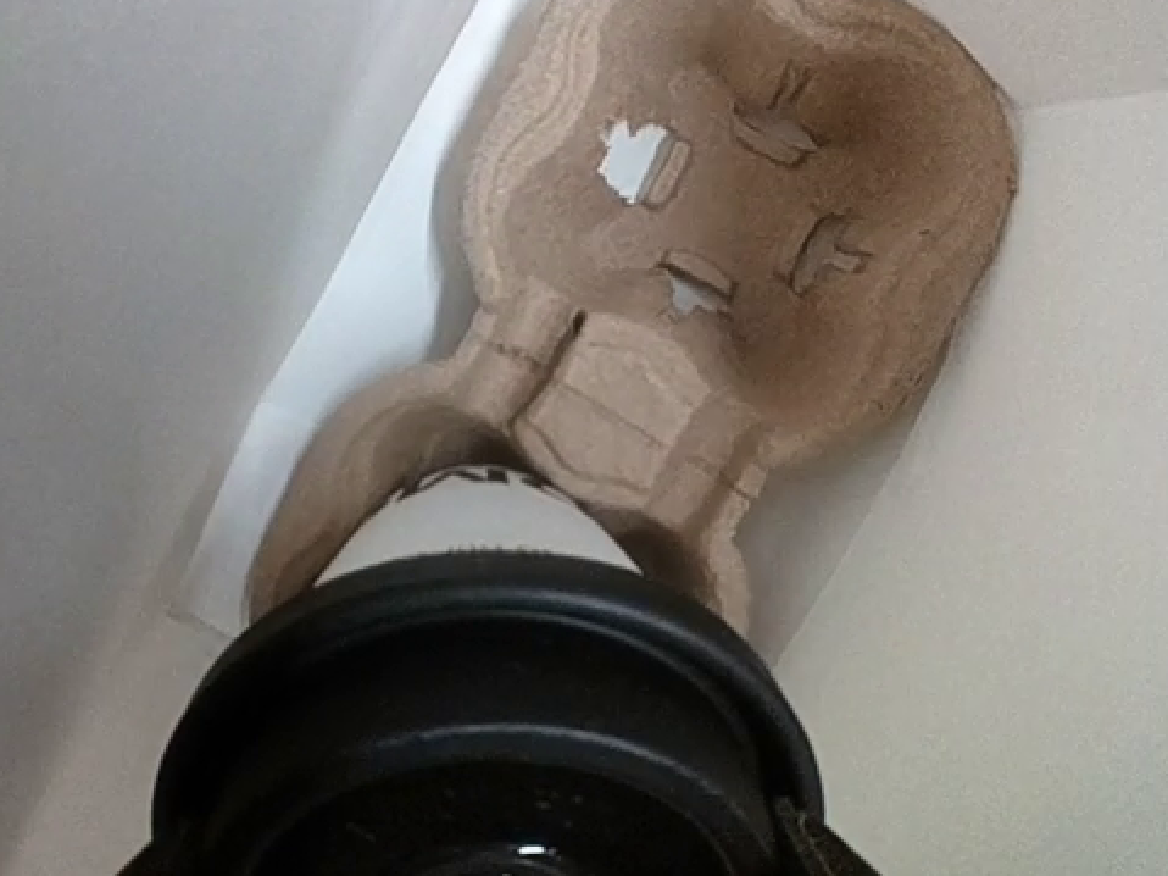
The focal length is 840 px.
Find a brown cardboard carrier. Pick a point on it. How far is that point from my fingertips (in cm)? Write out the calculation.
Where the fingertips would meet: pixel (492, 869), depth ≈ 9.2 cm
Brown cardboard carrier: pixel (679, 337), depth ≈ 20.9 cm
Ahead = object depth − fingertip depth = 20.9 − 9.2 = 11.7 cm
Right of the fingertips ≈ 5.0 cm
Down from the fingertips ≈ -7.6 cm
Distance = √(ahead² + right² + down²) = √(11.7² + 5.0² + (-7.6)²) = 14.8 cm
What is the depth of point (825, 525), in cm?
19.9
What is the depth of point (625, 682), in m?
0.076
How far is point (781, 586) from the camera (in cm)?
20.2
